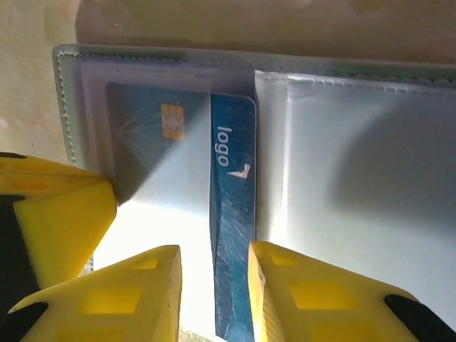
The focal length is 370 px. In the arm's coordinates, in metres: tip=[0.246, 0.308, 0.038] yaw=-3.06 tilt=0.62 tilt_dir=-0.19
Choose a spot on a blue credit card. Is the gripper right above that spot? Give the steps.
Blue credit card: pixel (233, 202)
Where the gripper would land: (244, 232)
Gap right in the picture ~ -0.003 m
Gap up in the picture ~ 0.009 m
Picture right, in the arm's axes = (cos(yaw), sin(yaw)) = (cos(-3.06), sin(-3.06)) = (-0.997, -0.082)
Picture up, in the arm's axes = (-sin(yaw), cos(yaw)) = (0.082, -0.997)
Move = gap right * picture right + gap up * picture up = -0.003 * (-0.997, -0.082) + 0.009 * (0.082, -0.997) = (0.004, -0.009) m
Goal = tip + move = (0.246, 0.308) + (0.004, -0.009) = (0.250, 0.299) m
Distance to move = sqrt(0.004**2 + (-0.009)**2) = 0.010 m
Lined up (within 0.02 m)? 0.010 < 0.02, so yes
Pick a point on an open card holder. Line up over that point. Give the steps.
Open card holder: pixel (392, 174)
Where the gripper would land: (244, 232)
Gap right in the picture ~ 0.036 m
Gap up in the picture ~ 0.024 m
Picture right, in the arm's axes = (cos(yaw), sin(yaw)) = (cos(-3.06), sin(-3.06)) = (-0.997, -0.082)
Picture up, in the arm's axes = (-sin(yaw), cos(yaw)) = (0.082, -0.997)
Move = gap right * picture right + gap up * picture up = 0.036 * (-0.997, -0.082) + 0.024 * (0.082, -0.997) = (-0.034, -0.027) m
Goal = tip + move = (0.246, 0.308) + (-0.034, -0.027) = (0.212, 0.281) m
Distance to move = sqrt((-0.034)**2 + (-0.027)**2) = 0.043 m
Lined up before the move (within 0.02 m)? 0.043 >= 0.02, so no
